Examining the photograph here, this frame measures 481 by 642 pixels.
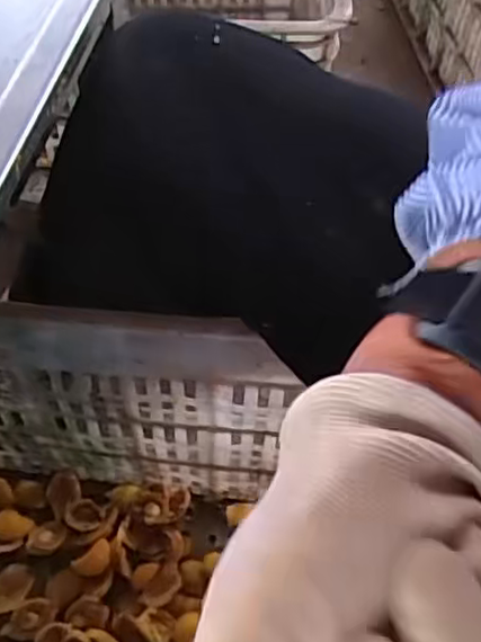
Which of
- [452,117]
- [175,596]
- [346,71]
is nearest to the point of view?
[452,117]

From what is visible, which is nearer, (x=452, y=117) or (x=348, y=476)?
(x=348, y=476)

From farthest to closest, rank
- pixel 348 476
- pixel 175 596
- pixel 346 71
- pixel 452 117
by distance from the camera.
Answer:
pixel 346 71, pixel 175 596, pixel 452 117, pixel 348 476

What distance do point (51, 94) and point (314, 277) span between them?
154mm

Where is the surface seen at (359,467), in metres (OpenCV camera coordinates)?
(0.032, 0.040, 0.202)

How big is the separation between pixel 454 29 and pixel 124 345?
0.76m

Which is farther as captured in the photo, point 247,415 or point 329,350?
point 247,415

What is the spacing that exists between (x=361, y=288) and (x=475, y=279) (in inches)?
4.95

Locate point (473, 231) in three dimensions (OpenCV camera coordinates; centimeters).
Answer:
(7.9, -3.1, 25.5)

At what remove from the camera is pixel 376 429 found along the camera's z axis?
0.21 meters

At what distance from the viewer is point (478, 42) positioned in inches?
36.69

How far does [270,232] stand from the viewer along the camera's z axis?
346 millimetres

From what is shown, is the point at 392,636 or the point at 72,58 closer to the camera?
the point at 392,636

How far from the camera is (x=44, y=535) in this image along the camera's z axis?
2.108 feet

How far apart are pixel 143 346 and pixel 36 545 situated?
0.27 metres

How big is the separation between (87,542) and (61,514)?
0.136 ft

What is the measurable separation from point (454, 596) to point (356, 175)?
0.20 m

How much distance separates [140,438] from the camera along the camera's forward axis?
595mm

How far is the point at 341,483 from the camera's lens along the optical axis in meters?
0.20

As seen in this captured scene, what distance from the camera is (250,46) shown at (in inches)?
13.67

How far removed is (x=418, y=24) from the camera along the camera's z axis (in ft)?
3.71

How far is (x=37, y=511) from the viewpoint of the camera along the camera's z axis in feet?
2.18

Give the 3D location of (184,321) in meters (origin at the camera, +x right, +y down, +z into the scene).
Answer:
(-0.037, 0.000, 0.471)
